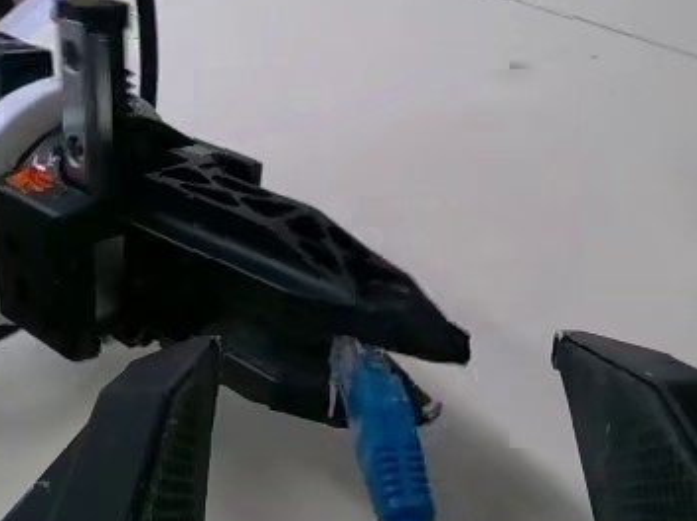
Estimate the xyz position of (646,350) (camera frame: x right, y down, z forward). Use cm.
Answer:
(3.4, 1.0, 8.9)

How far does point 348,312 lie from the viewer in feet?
0.451

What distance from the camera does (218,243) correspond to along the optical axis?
15.1 centimetres

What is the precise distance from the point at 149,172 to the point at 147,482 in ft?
0.358

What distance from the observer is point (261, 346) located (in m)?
0.157

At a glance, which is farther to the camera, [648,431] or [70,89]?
[70,89]

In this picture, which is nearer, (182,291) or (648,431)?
(648,431)

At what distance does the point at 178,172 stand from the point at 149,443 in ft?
0.348

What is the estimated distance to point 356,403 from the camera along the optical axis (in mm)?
131

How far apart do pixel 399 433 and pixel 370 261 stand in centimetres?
3.5

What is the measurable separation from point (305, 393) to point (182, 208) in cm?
4.5

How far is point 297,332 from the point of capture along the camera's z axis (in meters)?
0.150

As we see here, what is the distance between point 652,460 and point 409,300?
6.7 centimetres

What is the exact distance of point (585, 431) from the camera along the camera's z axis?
0.316 ft

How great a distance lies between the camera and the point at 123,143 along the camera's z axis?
159 millimetres

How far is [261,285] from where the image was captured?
145 millimetres

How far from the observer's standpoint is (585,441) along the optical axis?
97 millimetres

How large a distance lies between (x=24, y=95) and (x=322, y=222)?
0.075m

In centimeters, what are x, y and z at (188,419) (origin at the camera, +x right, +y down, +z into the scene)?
(-1.7, 1.7, 8.0)

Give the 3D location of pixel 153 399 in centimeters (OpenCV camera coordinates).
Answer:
(-1.9, 1.4, 7.5)
